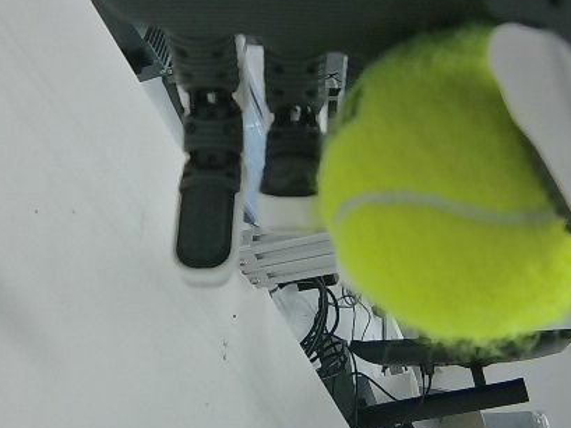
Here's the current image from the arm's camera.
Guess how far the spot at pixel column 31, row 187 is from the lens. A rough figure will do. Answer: The depth is 43 cm.
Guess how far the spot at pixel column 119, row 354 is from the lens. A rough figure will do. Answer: The depth is 48 cm.
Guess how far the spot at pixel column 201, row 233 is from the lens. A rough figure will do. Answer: The depth is 18 cm.
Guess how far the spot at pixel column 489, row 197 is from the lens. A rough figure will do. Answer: The depth is 10 cm.
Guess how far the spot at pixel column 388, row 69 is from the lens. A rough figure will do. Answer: The depth is 10 cm.
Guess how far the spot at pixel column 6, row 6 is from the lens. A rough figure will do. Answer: The depth is 44 cm.
